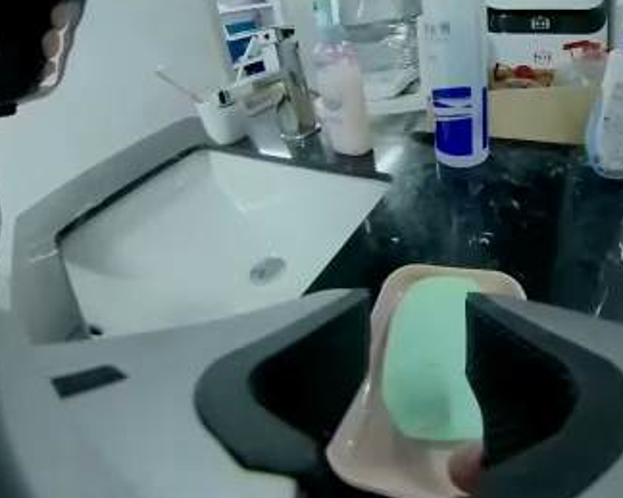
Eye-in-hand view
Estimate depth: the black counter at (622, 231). Estimated at 14.2 centimetres.
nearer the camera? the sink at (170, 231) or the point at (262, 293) The point at (262, 293) is nearer the lens.
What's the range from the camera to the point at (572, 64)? Estimated at 53.5 centimetres.
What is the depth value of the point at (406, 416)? It's about 13.4 centimetres away.
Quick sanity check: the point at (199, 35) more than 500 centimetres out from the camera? No
